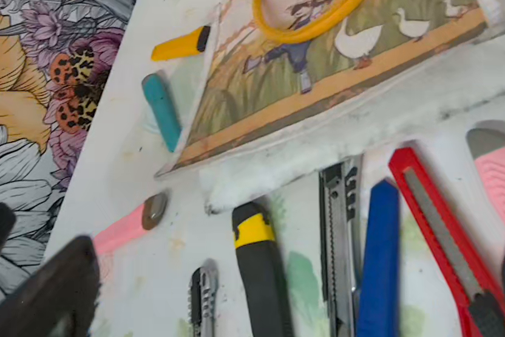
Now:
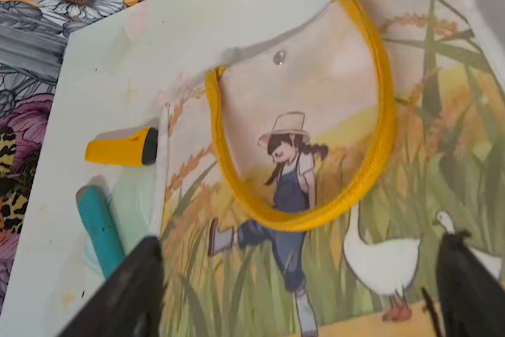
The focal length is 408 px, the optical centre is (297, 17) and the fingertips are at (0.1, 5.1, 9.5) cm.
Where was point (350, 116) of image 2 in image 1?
out of view
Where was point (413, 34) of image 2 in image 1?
out of view
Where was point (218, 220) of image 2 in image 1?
[251, 55]
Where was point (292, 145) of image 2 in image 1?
[308, 6]
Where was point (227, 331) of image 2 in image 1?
[251, 105]
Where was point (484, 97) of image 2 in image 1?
out of view
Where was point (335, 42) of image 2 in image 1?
out of view
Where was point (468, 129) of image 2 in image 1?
out of view
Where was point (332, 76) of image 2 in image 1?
out of view
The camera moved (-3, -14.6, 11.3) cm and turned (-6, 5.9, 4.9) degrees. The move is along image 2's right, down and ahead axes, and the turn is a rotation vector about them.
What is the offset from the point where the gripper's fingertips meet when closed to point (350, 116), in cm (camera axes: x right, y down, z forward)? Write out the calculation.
Match in image 1: out of view, so can't triangulate
Estimated depth ~ 29.8 cm
Right of the camera ~ 3.9 cm
Down from the camera ~ 6.7 cm
From the fingertips = (right, down, depth) - fingertips = (3.9, 6.7, 29.8) - (0.1, 5.1, 9.5) = (3.8, 1.6, 20.3) cm
Between the fingers? no
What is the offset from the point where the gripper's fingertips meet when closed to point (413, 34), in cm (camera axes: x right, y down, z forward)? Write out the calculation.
Match in image 1: out of view, so can't triangulate
Estimated depth ~ 29.3 cm
Right of the camera = (x - centre x) * depth / focal length = (413 - 297) * 29.3 / 408 = 8.3 cm
Down from the camera = (y - centre y) * depth / focal length = (34 - 17) * 29.3 / 408 = 1.2 cm
From the fingertips = (right, down, depth) - fingertips = (8.3, 1.2, 29.3) - (0.1, 5.1, 9.5) = (8.2, -3.9, 19.8) cm
Between the fingers? no
